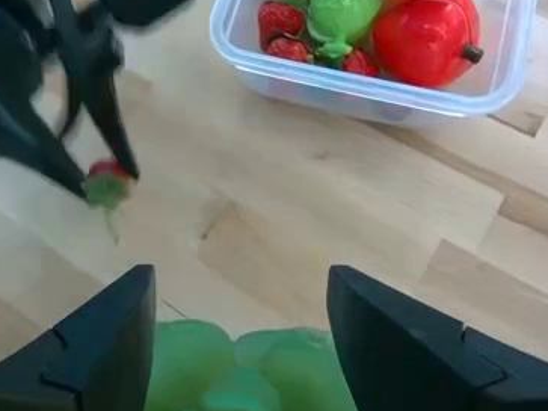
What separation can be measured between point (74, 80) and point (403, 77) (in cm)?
19.3

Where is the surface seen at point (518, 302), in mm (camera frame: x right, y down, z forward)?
(138, 55, 300)

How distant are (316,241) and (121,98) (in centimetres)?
16.8

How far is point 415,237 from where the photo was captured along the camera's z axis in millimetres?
311

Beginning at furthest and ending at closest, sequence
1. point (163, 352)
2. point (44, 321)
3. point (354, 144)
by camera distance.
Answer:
point (354, 144) > point (44, 321) > point (163, 352)

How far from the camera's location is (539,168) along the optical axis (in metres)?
0.325

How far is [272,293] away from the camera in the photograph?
29.9 cm

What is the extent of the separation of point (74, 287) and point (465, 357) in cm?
27.5

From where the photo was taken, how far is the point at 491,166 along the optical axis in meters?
0.325

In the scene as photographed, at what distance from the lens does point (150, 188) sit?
1.046 feet

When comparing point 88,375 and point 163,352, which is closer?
point 88,375

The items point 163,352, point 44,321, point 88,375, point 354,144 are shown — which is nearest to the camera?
point 88,375

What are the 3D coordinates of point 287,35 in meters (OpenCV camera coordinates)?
(0.008, -0.111, 0.324)

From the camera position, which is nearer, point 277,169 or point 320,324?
point 320,324

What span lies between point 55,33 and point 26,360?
198 millimetres

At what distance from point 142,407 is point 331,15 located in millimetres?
274

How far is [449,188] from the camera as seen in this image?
1.052 ft

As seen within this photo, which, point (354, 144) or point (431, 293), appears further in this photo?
point (354, 144)

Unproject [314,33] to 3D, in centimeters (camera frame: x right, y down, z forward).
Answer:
(2.5, -10.8, 31.5)

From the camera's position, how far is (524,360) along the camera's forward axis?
0.233 feet

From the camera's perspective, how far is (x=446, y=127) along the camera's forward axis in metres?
0.333

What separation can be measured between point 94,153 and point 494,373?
0.313 metres

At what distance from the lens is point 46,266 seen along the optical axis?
0.989 feet
